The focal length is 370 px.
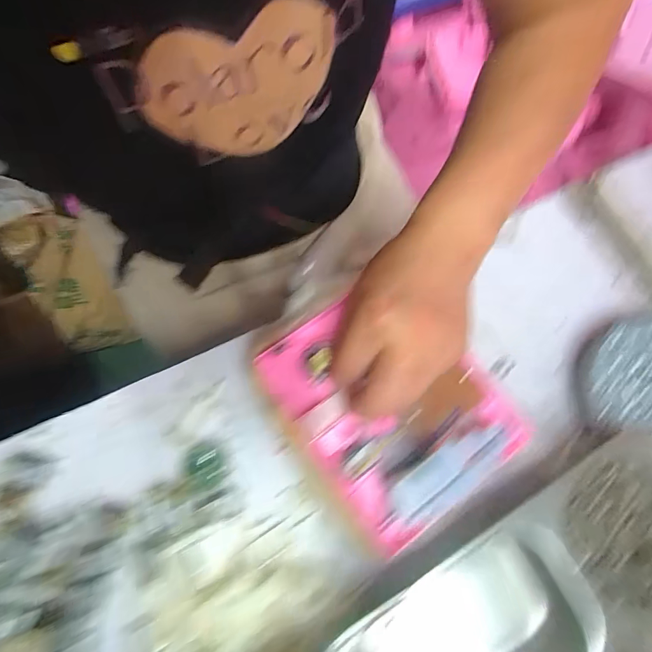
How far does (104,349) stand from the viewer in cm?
97.4

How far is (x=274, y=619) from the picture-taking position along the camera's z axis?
0.833 feet

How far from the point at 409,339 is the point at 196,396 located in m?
0.180

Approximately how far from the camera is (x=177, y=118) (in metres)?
0.195

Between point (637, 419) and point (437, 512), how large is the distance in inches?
7.77

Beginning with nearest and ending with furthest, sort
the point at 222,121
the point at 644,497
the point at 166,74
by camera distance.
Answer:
the point at 166,74
the point at 222,121
the point at 644,497

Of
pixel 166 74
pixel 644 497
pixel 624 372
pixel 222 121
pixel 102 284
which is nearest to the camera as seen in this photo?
pixel 166 74

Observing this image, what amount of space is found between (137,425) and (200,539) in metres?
0.096

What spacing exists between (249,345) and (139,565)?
17.5 centimetres

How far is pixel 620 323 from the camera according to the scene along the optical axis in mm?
318

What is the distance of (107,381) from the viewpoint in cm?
96.0

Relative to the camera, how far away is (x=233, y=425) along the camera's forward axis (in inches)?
11.49

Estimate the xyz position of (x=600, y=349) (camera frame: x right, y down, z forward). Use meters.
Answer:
(0.239, 0.021, 0.321)

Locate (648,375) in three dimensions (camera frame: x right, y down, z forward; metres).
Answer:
(0.272, 0.042, 0.310)

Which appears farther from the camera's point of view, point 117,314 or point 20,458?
point 117,314

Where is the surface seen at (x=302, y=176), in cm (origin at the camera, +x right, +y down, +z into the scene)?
(-2.3, -15.0, 36.9)

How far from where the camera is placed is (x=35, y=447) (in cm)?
27.8

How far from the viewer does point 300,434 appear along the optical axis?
262 millimetres

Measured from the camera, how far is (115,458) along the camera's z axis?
0.912 ft

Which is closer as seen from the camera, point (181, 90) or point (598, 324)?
point (181, 90)

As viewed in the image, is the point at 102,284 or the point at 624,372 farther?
the point at 102,284

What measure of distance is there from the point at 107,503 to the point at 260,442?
11.7cm

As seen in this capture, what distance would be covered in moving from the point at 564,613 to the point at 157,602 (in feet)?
0.901
